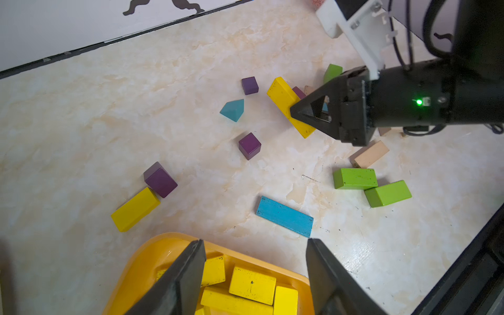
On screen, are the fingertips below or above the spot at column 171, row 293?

The fingertips appear above the spot at column 171, row 293 in the photo.

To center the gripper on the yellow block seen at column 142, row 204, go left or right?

It's left for the yellow block seen at column 142, row 204.

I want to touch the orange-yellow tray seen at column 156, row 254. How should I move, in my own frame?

Estimate: 13.1 cm left, 13.5 cm down and 9.0 cm forward.

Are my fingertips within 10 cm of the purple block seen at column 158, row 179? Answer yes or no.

no

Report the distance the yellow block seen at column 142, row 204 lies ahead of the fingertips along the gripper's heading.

Looks like 14.4 cm.

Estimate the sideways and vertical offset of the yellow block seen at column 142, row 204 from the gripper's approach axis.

The in-plane displacement from the gripper axis to the yellow block seen at column 142, row 204 amounts to 17.1 cm left and 10.2 cm down.

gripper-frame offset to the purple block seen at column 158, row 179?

Measured from the fingertips in the end effector's frame, the purple block seen at column 158, row 179 lies 15.1 cm left, 7.6 cm down and 16.7 cm forward.

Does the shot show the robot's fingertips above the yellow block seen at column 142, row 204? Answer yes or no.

No.

